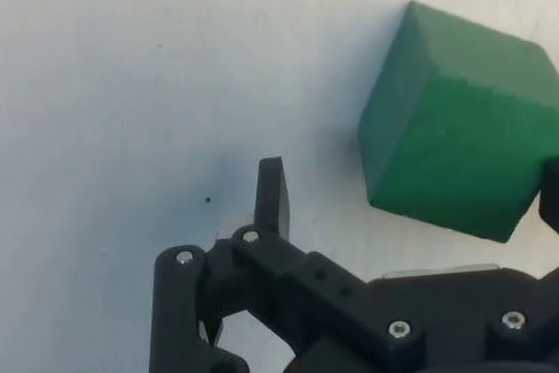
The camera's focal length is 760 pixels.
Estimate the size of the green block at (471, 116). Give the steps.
Real size ≈ 6.7 cm
Edges: (435, 223), (501, 32)
Size in the image = √((501 - 435)² + (223 - 32)²) = 202 px
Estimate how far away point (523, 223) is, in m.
0.310
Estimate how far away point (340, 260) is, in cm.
32.1
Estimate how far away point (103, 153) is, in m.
0.287
